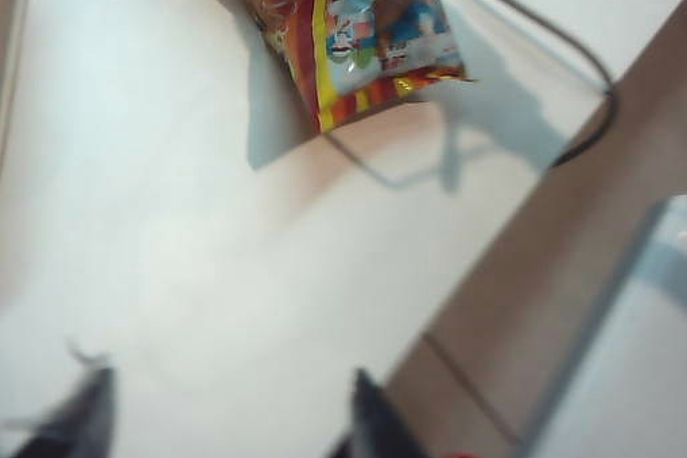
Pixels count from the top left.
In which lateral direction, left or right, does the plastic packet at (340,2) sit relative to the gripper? right
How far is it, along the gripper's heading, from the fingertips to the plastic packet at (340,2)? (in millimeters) 237 mm
